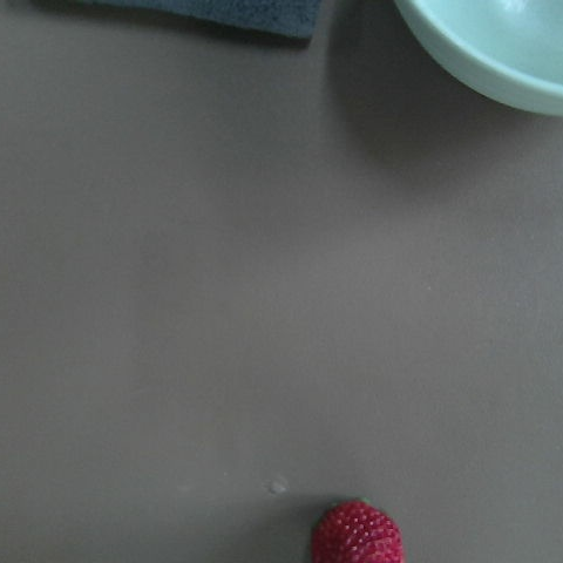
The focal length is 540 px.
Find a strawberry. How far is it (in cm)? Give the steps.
Position in the image: (354, 533)
Endpoints: (313, 531), (399, 531)
Apparent size = 399 − 313 = 86 px
True size ≈ 2.9 cm
Distance from the camera = focal length × true size / apparent size = 540 × 2.9 / 86 = 18.2 cm
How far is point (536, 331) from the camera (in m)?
0.20
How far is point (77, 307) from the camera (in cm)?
20.6
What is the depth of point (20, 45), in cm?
21.3
